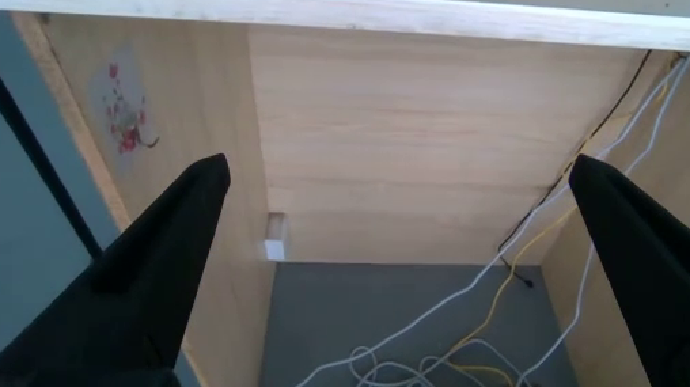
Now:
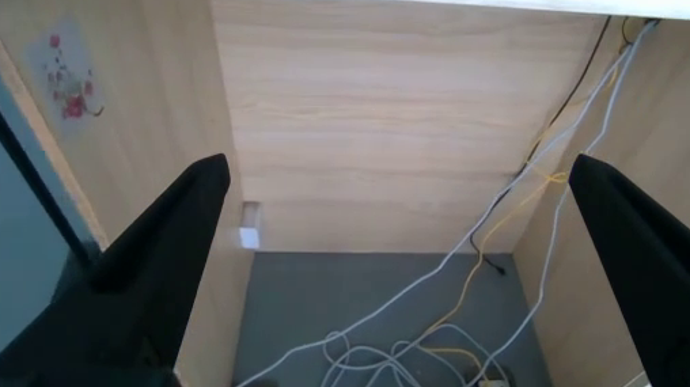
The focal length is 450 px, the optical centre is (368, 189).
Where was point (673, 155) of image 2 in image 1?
out of view
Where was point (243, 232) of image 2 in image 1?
[268, 244]
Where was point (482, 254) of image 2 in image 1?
[513, 268]
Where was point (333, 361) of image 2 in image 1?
[360, 378]
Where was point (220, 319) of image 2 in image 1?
[249, 338]
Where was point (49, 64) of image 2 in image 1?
[108, 96]
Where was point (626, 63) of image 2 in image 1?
[678, 77]
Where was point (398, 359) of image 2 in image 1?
[427, 375]
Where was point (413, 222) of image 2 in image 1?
[441, 234]
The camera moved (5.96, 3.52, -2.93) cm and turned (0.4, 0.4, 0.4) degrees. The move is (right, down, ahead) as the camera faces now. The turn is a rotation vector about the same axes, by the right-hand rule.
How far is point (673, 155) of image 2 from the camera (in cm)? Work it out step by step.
Match in image 1: out of view, so can't triangulate
Depth ≈ 70.3 cm
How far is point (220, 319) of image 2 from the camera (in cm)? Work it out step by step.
Match in image 1: (249, 338)
Lens distortion: small
With the camera's turn undone = (249, 338) rotated by (-0.4, -0.4, -0.4) degrees = (246, 343)
Disparity in x = 246 − 220 = 26 px
Pixels from centre = 246 − 368 = -122 px
Depth = (focal length × move right − pixels from centre × move ahead) ÷ disparity = (450 × 5.96 − (-122) × (-2.93)) ÷ 26 = (2682 − 357.46) ÷ 26 = 2324.54 ÷ 26 = 89.4 cm
